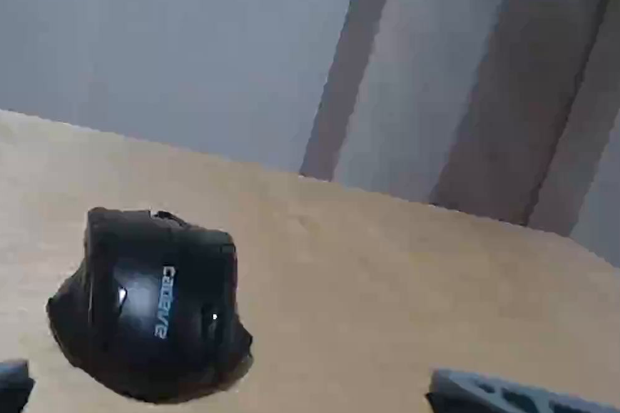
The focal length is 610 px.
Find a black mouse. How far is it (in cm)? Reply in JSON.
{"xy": [154, 304], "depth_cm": 19.8}
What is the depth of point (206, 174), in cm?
44.8
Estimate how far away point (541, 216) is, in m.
1.721
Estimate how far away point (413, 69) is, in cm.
159.0
